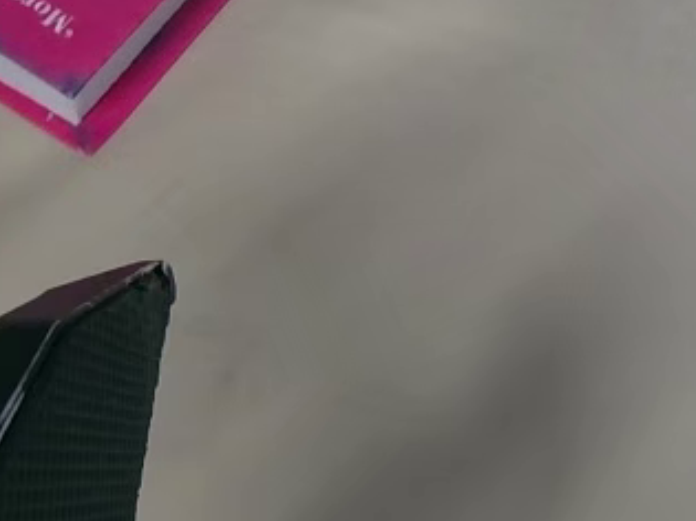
> How far is the spot at (x=608, y=193) from where the picture was taken?
(a) 190 millimetres
(b) 127 millimetres
a
> between the spot at (x=370, y=480) and the spot at (x=529, y=14) which is further from camera
(a) the spot at (x=370, y=480)
(b) the spot at (x=529, y=14)
b
> Roughly how far is the spot at (x=529, y=14) from the spot at (x=336, y=14) in the actual scene?
(a) 48 millimetres
(b) 24 millimetres
(c) 12 millimetres
(d) 94 millimetres
a
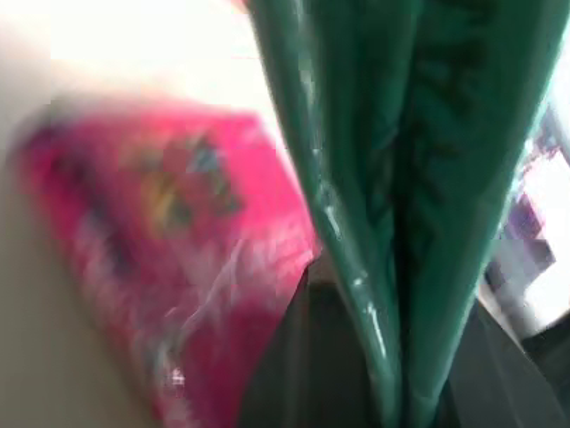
> How far is the spot at (x=441, y=401) from where the picture was taken?
(a) 92 millimetres
(b) 60 millimetres
b
> between the spot at (x=463, y=386) and the spot at (x=26, y=221) which is further from camera
(a) the spot at (x=26, y=221)
(b) the spot at (x=463, y=386)
a
> Roughly how far is the spot at (x=26, y=221) from the spot at (x=265, y=375) in the actual scene?
(a) 107 millimetres
(b) 55 millimetres
(c) 28 millimetres
a
